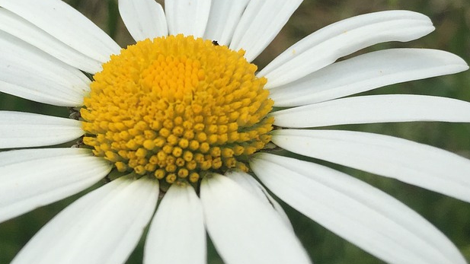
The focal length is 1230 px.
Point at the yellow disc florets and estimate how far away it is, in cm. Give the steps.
Position in the image: (177, 108)
Edge pixels: (80, 110), (271, 108)
Apparent size = sqrt((271 - 80)**2 + (110 - 108)**2) = 191 px
Real size ~ 1.5 cm
Distance from the camera = focal length * real size / apparent size = 1230 * 1.5 / 191 = 9.7 cm
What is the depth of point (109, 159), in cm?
9.8
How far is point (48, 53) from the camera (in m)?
0.108
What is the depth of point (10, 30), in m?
0.106
